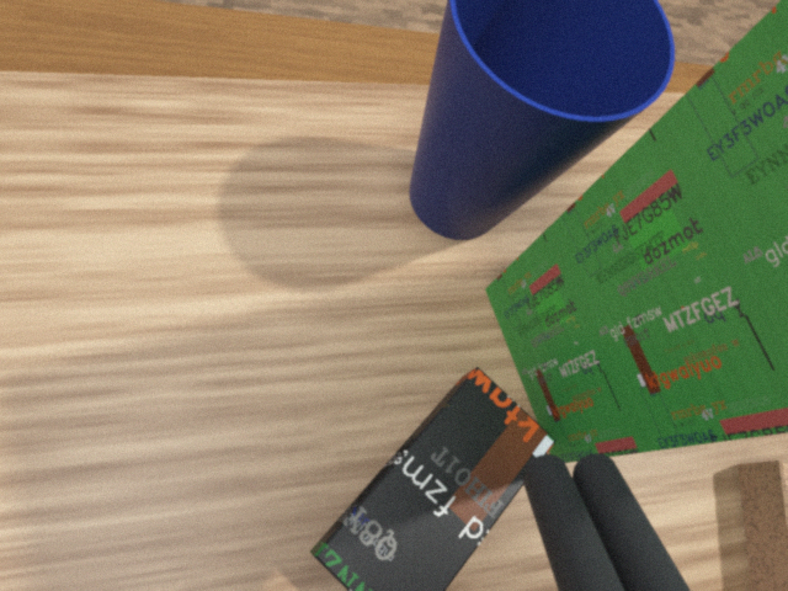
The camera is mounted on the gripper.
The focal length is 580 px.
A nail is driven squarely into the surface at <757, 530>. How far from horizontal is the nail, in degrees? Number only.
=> 0
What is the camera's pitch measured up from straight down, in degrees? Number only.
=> 23
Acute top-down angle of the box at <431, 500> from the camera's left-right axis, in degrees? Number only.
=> 48
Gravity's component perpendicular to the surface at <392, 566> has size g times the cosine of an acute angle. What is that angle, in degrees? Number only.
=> 0
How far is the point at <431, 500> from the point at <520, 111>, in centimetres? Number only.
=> 11.6
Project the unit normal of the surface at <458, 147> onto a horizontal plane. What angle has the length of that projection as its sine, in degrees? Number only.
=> 83
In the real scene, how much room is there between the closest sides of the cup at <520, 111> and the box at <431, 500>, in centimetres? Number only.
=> 5.3
